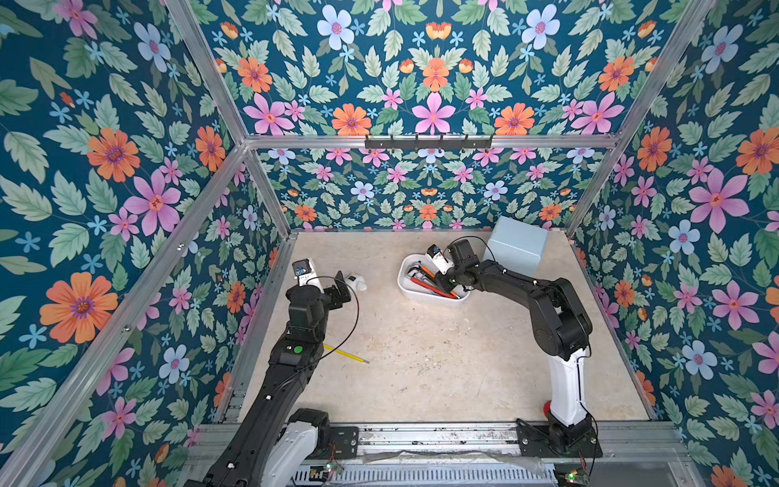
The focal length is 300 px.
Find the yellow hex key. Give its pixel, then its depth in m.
(328, 348), 0.913 m
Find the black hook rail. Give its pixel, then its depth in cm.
(399, 141), 93.4 cm
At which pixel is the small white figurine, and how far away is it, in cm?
(356, 280), 102.8 cm
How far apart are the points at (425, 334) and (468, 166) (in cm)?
59.7
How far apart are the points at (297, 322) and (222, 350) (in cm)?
49.3
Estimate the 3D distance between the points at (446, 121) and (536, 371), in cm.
79.7
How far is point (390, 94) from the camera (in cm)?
84.9
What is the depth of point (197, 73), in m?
0.775
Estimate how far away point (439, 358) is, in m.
0.896
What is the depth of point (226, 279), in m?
0.907
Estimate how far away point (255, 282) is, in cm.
106.7
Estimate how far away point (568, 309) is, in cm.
60.1
